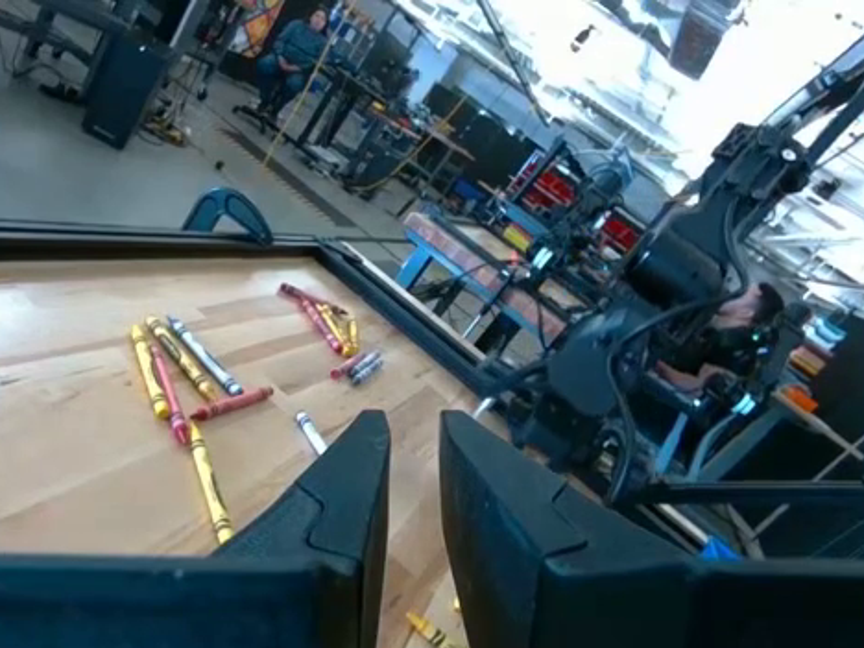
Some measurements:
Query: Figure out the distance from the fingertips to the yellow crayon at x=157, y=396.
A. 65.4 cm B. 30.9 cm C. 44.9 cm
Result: B
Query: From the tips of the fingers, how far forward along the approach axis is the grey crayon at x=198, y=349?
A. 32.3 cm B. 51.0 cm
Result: A
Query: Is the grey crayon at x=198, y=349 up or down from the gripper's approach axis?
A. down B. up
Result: A
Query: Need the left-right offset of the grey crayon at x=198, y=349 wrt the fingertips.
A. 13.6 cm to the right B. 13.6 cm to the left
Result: B
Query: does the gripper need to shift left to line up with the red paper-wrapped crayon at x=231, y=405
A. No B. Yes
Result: B
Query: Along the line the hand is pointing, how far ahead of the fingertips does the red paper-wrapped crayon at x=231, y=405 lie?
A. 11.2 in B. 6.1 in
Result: A
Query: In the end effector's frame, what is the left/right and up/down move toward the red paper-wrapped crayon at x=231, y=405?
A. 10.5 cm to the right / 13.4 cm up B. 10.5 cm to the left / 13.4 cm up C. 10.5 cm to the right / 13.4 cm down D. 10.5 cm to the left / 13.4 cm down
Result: D
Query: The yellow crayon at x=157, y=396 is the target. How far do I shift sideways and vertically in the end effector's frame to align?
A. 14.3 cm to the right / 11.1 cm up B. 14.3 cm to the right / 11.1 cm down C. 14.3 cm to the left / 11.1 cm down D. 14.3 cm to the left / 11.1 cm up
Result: C
